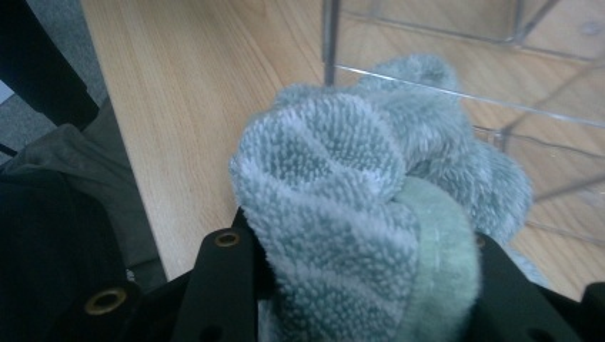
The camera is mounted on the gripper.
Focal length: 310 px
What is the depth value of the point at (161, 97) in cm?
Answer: 17.2 cm.
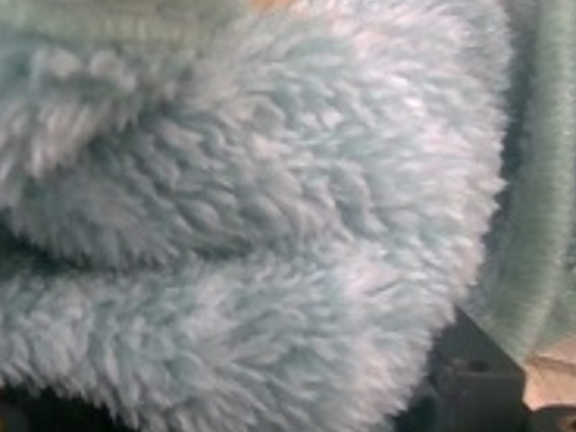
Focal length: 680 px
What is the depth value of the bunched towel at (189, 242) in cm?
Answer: 6.9 cm.
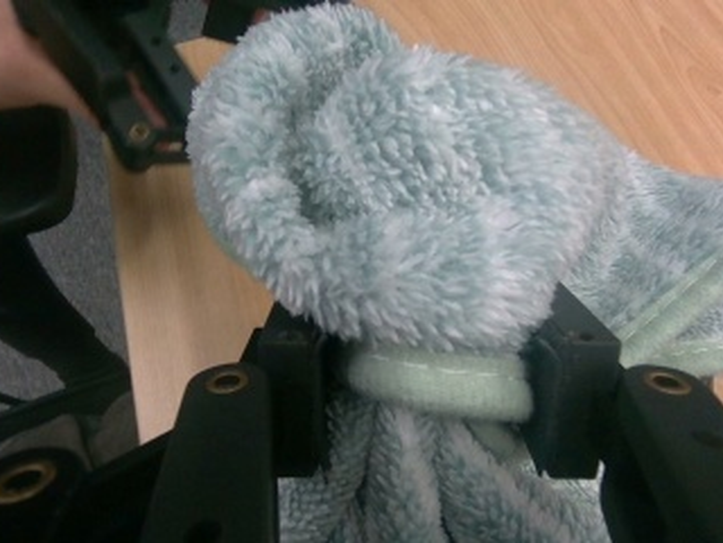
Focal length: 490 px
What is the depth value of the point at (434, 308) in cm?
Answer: 7.6 cm.
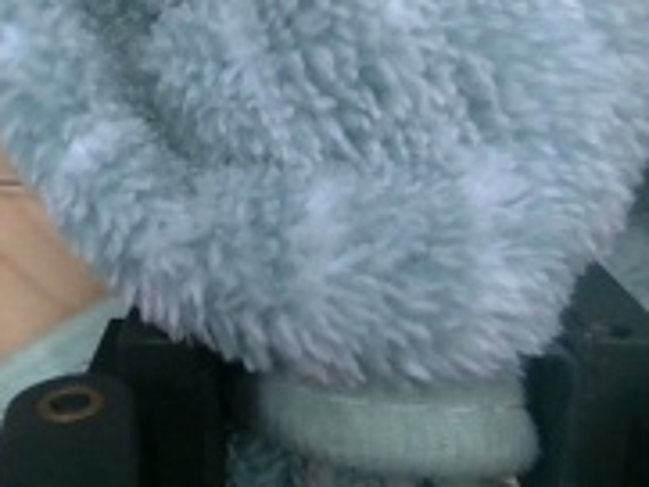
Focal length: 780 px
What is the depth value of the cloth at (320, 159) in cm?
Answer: 8.1 cm.
